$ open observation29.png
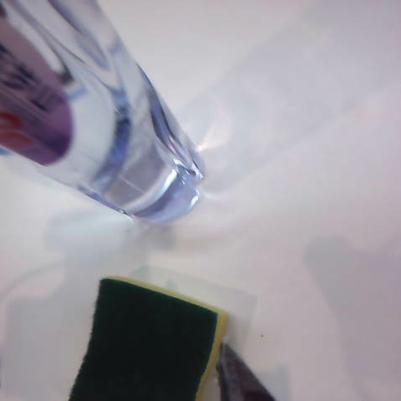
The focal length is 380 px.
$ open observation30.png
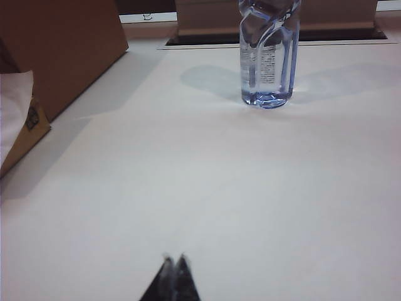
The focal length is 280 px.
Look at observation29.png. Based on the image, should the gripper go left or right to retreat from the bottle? right
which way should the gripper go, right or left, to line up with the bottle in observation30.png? right
